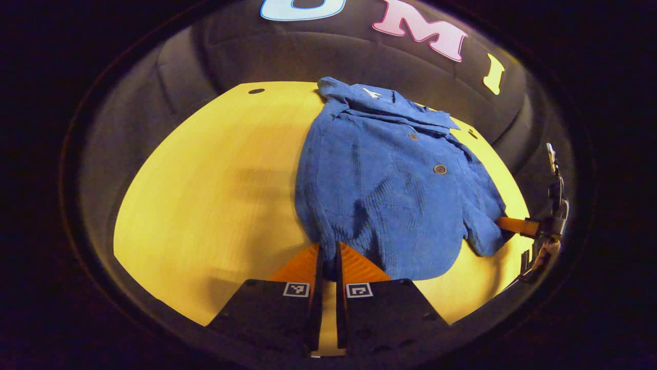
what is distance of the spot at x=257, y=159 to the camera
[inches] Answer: roughly 8.6 in
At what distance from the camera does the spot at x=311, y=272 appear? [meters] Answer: roughly 0.096 m
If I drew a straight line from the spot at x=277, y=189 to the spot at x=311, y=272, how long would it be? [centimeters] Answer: roughly 12.3 cm
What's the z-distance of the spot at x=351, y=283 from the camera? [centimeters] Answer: roughly 7.7 cm
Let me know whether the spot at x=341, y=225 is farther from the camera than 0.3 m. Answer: no
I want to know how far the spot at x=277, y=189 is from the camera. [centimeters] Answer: roughly 19.0 cm
